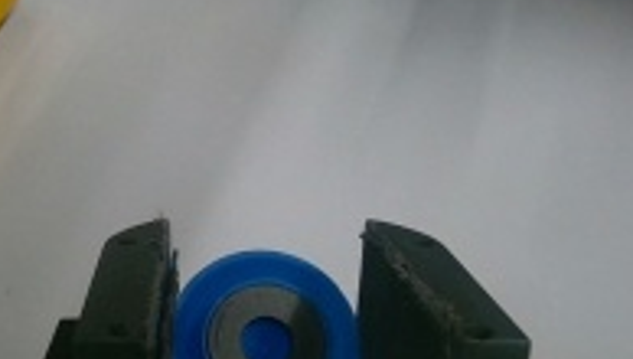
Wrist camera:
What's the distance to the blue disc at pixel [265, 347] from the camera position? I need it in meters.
~0.091 meters.
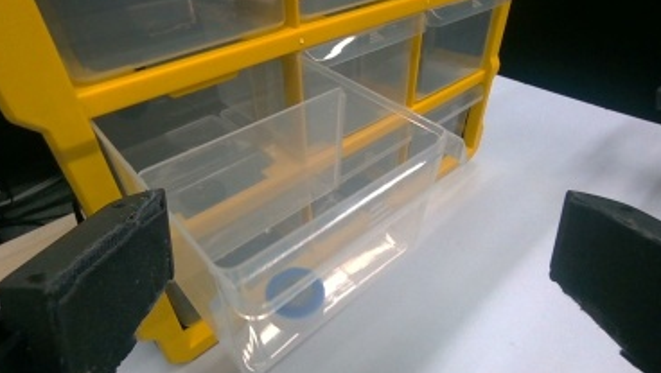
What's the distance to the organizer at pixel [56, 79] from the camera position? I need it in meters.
~0.144 meters.
